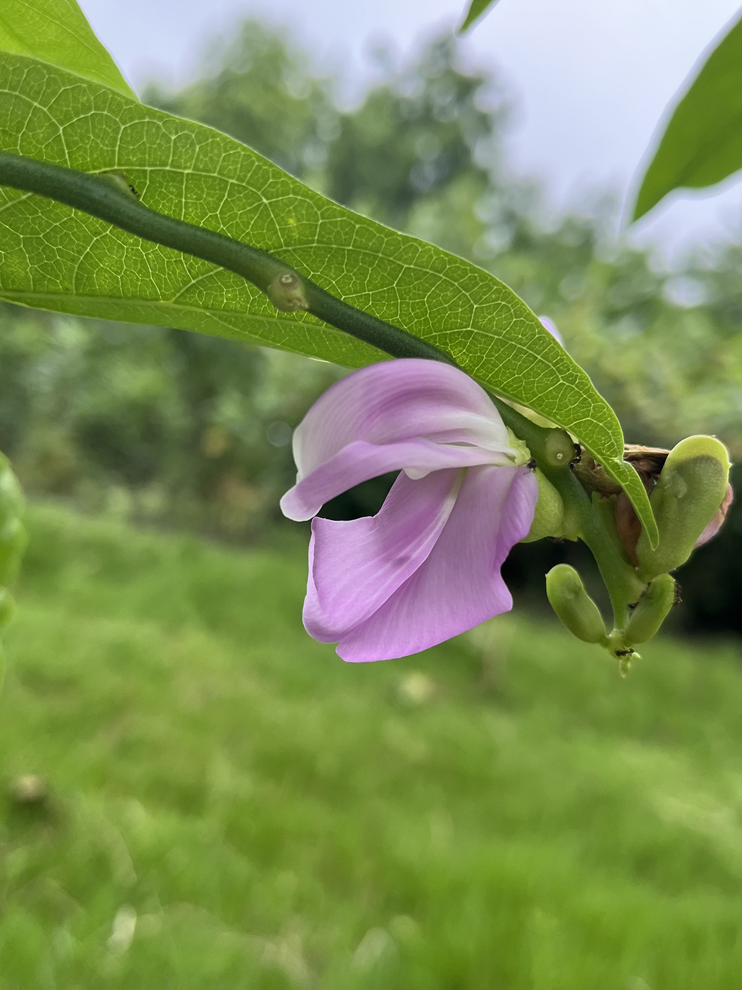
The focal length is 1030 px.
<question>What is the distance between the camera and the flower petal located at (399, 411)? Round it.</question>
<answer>About 10 cm from the camera.</answer>
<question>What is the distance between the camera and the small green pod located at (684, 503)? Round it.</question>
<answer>About 10 cm from the camera.</answer>
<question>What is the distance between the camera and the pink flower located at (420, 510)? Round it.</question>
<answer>About 11 cm from the camera.</answer>
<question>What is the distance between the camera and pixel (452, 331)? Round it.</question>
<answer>About 10 cm from the camera.</answer>
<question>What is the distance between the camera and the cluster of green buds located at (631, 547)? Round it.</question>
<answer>About 11 cm from the camera.</answer>
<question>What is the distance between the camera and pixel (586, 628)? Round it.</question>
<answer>About 11 cm from the camera.</answer>
